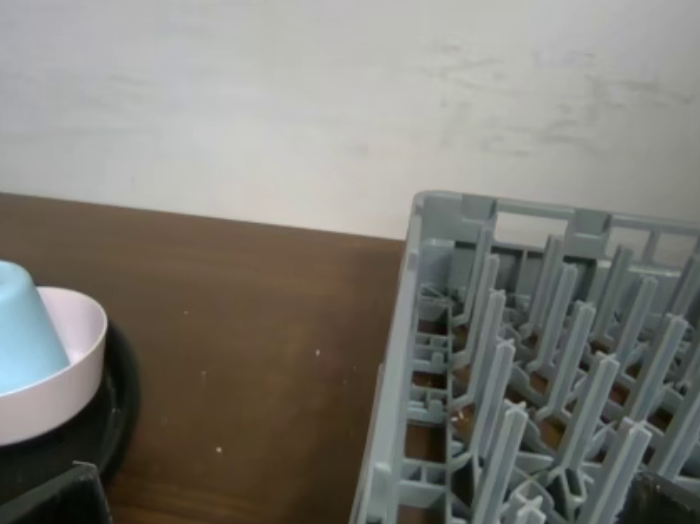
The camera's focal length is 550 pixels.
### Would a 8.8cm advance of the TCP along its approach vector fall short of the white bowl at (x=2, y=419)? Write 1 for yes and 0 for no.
1

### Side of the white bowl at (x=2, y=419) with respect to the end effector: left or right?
left

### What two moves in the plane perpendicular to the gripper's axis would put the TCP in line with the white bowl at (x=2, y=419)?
18.8cm to the left and 10.1cm down

